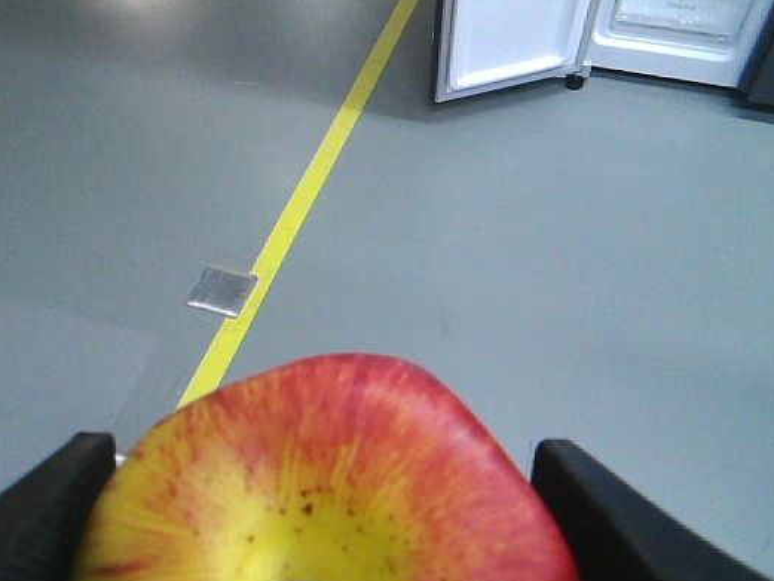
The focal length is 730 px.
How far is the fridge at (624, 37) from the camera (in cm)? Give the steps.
Real size ≈ 75.2 cm
Endpoints: (436, 37), (759, 37)
Size in pixels = 759 − 436 = 323 px
Depth = focal length × real size ÷ size in pixels = 730 × 75.2 ÷ 323 = 170.0 cm
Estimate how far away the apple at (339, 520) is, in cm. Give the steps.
Real size ≈ 6.5 cm
Endpoints: (89, 520), (553, 520)
Size in pixels = 553 − 89 = 464 px
Depth = focal length × real size ÷ size in pixels = 730 × 6.5 ÷ 464 = 10.2 cm
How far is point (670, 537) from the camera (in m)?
0.093
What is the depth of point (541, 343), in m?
1.392
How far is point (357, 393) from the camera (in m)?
0.110
